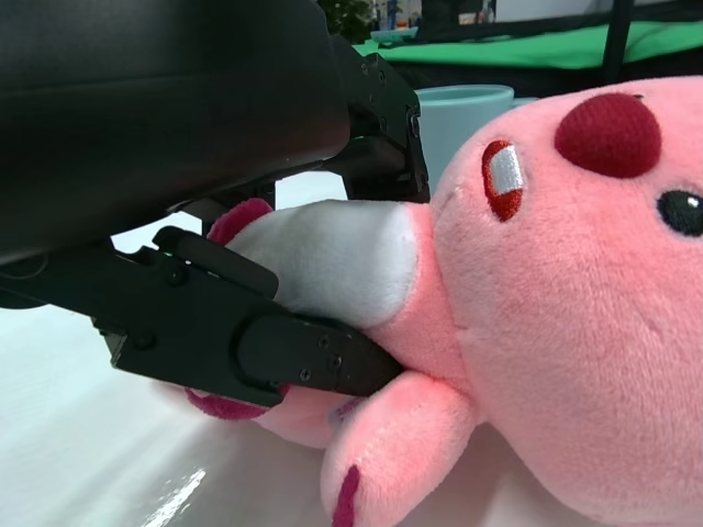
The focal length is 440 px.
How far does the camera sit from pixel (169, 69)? Maybe 6.3 centimetres.
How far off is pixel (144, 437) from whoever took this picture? Depth: 17.5 centimetres.
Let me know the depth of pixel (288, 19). The depth is 7.5 centimetres.
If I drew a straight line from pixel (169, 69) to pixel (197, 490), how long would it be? Just about 14.4 centimetres.
